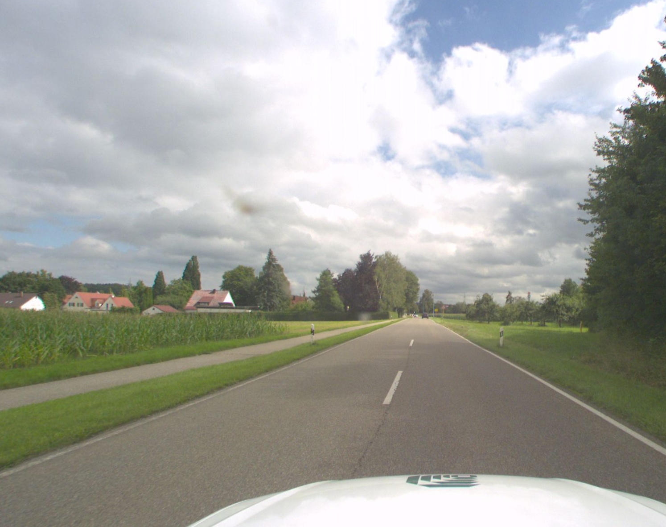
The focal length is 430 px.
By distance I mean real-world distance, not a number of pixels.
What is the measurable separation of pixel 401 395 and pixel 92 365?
11.2 m

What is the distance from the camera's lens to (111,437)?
239 inches

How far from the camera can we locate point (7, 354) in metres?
16.1

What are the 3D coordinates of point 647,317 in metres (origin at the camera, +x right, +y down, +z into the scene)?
(10.45, 1.69, 12.38)

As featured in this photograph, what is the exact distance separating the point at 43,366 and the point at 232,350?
7.78m

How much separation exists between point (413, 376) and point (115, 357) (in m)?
11.4

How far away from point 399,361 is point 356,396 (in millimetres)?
5491

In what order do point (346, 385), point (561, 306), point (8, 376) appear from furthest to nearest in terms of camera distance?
point (561, 306) > point (8, 376) > point (346, 385)

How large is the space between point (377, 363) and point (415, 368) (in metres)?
1.72

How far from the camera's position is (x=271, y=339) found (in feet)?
93.3

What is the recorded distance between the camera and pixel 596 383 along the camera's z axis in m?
7.56

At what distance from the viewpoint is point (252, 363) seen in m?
14.2

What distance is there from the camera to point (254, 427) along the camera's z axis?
6.13m

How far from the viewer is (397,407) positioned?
669 cm

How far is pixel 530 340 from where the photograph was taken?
790 inches

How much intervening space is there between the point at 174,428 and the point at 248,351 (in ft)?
47.5

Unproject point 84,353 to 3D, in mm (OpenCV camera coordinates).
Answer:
(-8063, 3119, 16855)

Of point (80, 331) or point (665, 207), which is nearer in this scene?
point (665, 207)

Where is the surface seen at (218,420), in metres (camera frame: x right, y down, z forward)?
(-1.63, 2.32, 6.82)

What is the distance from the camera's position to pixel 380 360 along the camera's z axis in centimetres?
1351

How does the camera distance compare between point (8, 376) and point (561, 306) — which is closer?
point (8, 376)

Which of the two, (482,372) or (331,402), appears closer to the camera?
(331,402)

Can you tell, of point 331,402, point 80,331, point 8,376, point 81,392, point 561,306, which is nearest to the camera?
point 331,402
